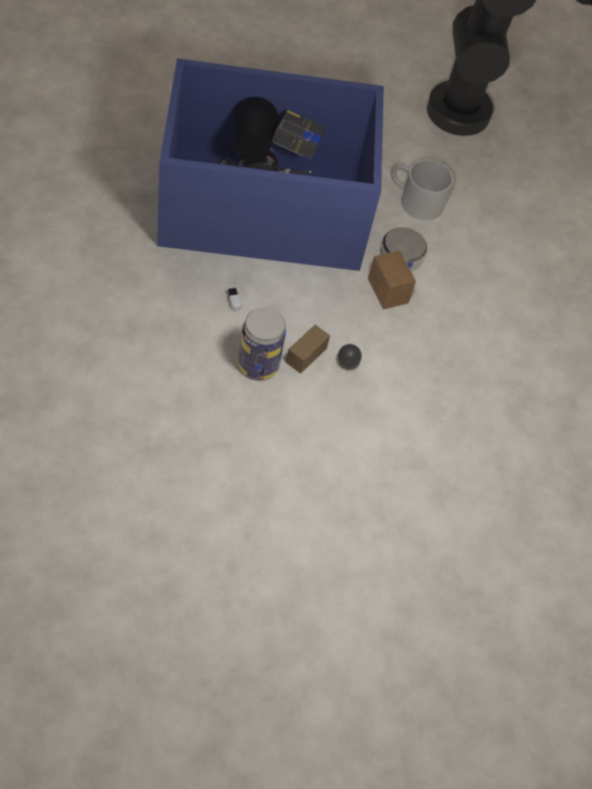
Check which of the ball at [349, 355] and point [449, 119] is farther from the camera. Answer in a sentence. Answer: Looking at the ball at [349, 355] and point [449, 119], the one further back is point [449, 119].
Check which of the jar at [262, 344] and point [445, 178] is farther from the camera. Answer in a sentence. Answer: Looking at the jar at [262, 344] and point [445, 178], the one further back is point [445, 178].
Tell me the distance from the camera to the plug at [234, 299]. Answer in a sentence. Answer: Relative to the camera, the plug at [234, 299] sits at a depth of 6.6 ft.
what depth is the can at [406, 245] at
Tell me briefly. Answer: The can at [406, 245] sits 6.9 ft from the camera.
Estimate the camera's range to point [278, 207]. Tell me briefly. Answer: Point [278, 207] appears at a camera distance of 6.5 ft.
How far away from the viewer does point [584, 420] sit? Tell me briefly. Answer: The camera's distance to point [584, 420] comes out to 6.5 ft.
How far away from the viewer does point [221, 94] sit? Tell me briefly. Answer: The distance from the camera to point [221, 94] is 6.9 ft.
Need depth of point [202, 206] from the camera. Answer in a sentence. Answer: In this image, the depth of point [202, 206] is roughly 6.5 ft.
